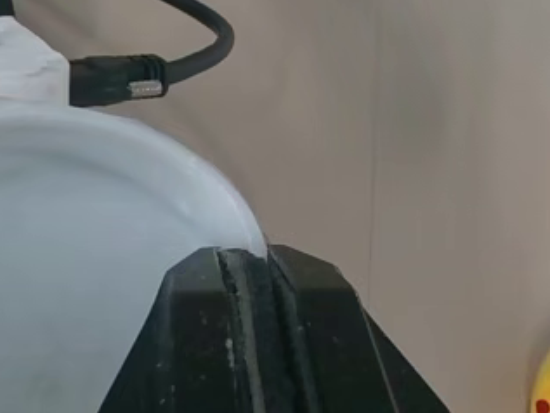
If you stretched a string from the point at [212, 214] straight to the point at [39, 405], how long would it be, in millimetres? 38 mm
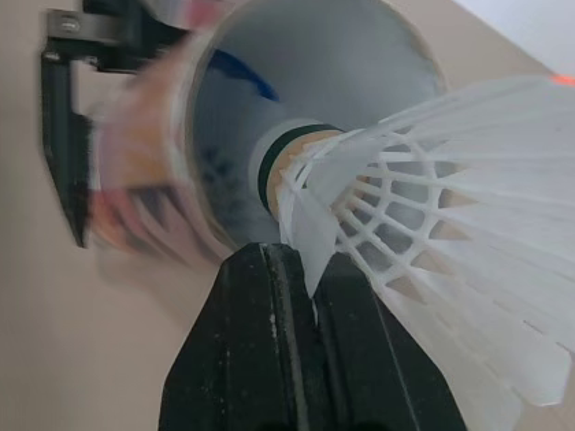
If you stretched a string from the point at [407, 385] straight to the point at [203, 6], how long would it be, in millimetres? 113 mm
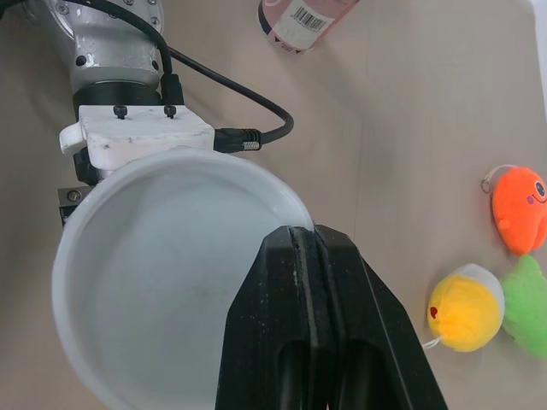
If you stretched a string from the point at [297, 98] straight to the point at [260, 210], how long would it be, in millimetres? 217 mm
